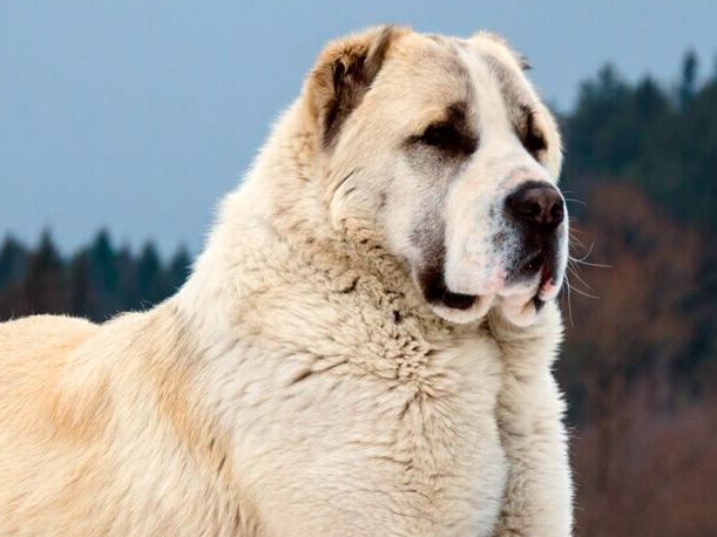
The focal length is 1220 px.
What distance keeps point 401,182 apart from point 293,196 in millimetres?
435

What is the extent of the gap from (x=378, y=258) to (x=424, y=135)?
0.47 m

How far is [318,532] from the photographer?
3852 mm

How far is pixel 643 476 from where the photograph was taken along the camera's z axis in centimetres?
4439

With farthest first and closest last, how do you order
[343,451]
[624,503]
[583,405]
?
[583,405] → [624,503] → [343,451]

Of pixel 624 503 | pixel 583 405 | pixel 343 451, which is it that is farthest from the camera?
pixel 583 405

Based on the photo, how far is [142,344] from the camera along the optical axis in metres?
4.70

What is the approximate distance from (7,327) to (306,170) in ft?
6.82

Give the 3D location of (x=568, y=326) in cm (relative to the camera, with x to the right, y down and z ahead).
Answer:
(762, 210, 4406)

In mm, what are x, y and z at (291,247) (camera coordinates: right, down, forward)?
(-243, -74, 4443)

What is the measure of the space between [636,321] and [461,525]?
48.6m

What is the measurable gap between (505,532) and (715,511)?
39.2 metres

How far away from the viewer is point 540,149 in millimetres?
4711

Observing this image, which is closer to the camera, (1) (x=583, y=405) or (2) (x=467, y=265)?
(2) (x=467, y=265)

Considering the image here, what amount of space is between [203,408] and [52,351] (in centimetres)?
141

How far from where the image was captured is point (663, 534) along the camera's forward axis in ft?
130

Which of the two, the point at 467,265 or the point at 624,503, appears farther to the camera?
the point at 624,503

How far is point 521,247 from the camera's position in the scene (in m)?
4.15

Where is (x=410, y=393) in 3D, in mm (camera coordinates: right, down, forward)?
(173, 419, 4069)

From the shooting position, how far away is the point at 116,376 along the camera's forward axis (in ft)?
15.4

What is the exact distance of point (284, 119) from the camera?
15.9 feet

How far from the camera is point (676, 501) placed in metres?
41.7

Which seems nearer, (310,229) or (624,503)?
(310,229)
